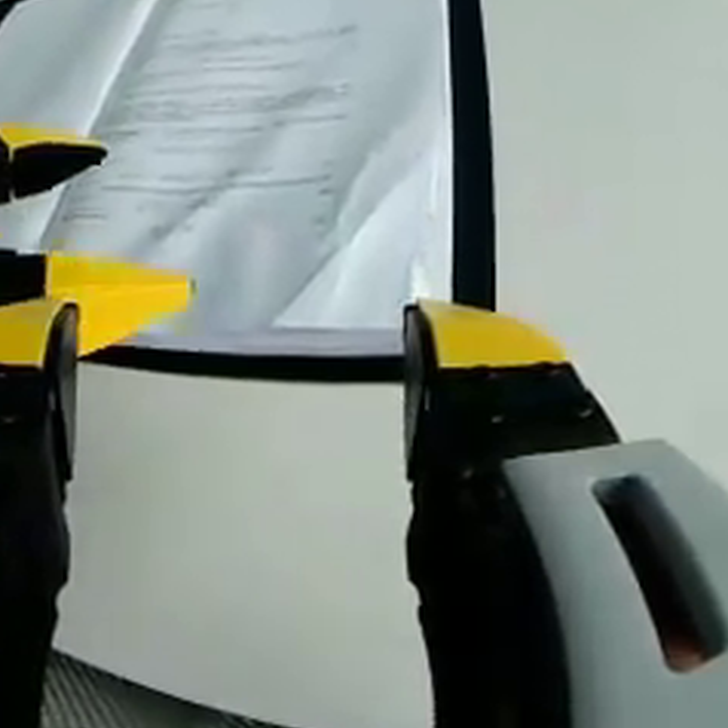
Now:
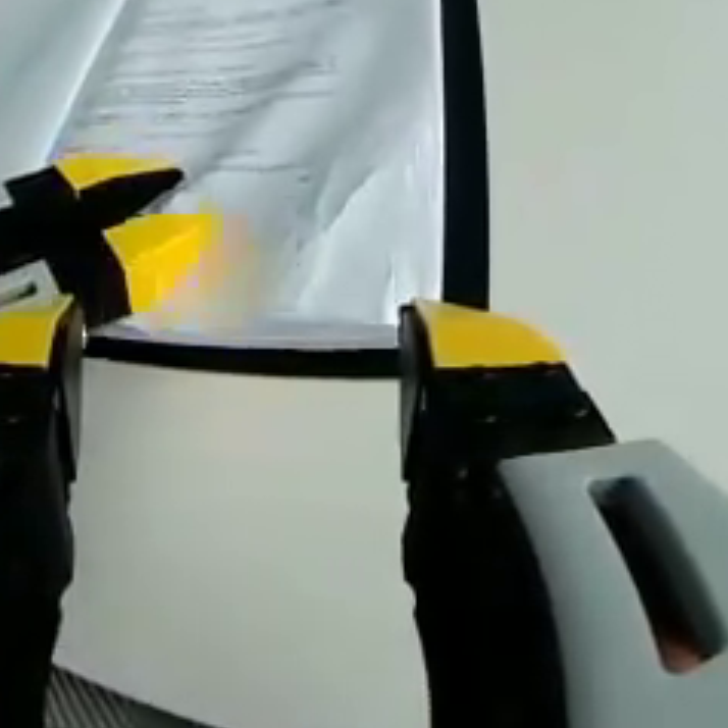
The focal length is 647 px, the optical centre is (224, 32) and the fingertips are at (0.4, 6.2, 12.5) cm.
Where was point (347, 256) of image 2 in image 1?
[360, 268]
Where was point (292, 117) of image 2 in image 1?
[306, 137]
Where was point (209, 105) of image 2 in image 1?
[223, 121]
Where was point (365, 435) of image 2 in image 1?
[371, 437]
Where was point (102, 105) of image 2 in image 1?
[121, 122]
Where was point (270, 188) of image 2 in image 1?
[284, 203]
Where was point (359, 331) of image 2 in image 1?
[369, 338]
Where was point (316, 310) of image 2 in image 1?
[328, 319]
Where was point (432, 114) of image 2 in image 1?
[441, 133]
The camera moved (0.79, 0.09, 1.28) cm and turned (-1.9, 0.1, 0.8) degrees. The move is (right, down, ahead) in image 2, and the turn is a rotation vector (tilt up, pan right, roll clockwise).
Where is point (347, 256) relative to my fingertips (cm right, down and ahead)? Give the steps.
Same point in image 1: (360, 268)
Lens distortion: too large to triangulate
Depth by eye ≈ 19.3 cm
Right of the camera ≈ 3.9 cm
Down from the camera ≈ 7.1 cm
From the fingertips = (right, down, depth) - fingertips = (3.9, 7.1, 19.3) - (0.4, 6.2, 12.5) = (3.5, 0.9, 6.8) cm
Would the fingertips close on that exact spot? no
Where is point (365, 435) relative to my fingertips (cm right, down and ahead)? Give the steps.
Same point in image 1: (371, 437)
Lens distortion: too large to triangulate
Depth by eye ≈ 15.8 cm
Right of the camera ≈ 4.1 cm
Down from the camera ≈ 11.7 cm
From the fingertips = (right, down, depth) - fingertips = (4.1, 11.7, 15.8) - (0.4, 6.2, 12.5) = (3.7, 5.5, 3.3) cm
Would the fingertips close on that exact spot? no
